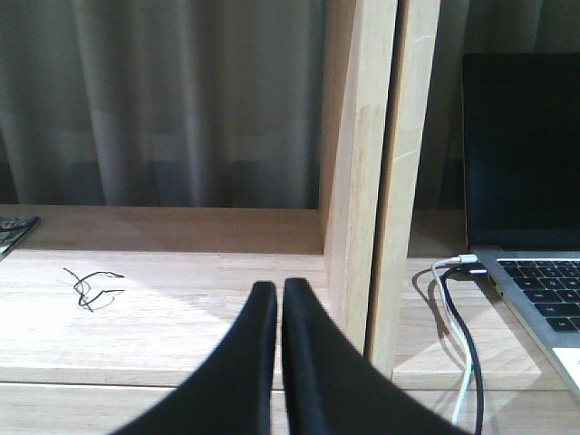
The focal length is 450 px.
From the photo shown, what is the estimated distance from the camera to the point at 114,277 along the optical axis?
0.451 metres

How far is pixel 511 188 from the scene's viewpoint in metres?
0.493

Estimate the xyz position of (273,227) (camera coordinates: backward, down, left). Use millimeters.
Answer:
(-553, 35, 7)

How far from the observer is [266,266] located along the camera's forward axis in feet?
1.533

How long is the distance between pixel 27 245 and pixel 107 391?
0.795 feet

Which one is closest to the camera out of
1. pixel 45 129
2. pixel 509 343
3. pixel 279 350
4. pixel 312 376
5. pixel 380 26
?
pixel 312 376

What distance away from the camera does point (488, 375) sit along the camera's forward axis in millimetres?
339

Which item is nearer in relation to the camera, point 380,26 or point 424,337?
point 380,26

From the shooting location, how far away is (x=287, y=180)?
661 millimetres

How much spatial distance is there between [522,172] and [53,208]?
581mm

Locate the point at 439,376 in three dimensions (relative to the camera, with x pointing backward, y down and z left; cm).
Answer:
(-34.0, 13.2, -12.0)

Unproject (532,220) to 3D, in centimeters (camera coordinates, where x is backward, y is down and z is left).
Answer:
(-49.1, 2.3, -27.4)

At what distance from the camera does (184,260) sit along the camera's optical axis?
0.485m

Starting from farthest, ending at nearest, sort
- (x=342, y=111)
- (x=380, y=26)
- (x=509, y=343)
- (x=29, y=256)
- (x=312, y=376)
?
(x=29, y=256)
(x=509, y=343)
(x=342, y=111)
(x=380, y=26)
(x=312, y=376)

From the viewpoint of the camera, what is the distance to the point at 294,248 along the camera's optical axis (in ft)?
1.643

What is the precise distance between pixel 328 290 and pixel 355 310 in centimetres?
10.8

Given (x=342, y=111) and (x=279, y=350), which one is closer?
(x=279, y=350)

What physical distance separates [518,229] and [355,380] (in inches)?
19.09

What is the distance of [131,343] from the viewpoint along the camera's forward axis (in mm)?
361

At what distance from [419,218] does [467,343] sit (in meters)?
0.255

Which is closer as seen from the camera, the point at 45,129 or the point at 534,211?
the point at 534,211

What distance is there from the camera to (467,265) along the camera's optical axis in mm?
456

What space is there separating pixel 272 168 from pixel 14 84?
14.71 inches
